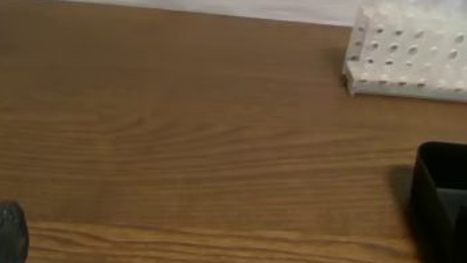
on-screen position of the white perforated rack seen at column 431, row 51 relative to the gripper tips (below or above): Above.
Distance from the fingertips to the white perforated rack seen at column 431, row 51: 17.0 inches.
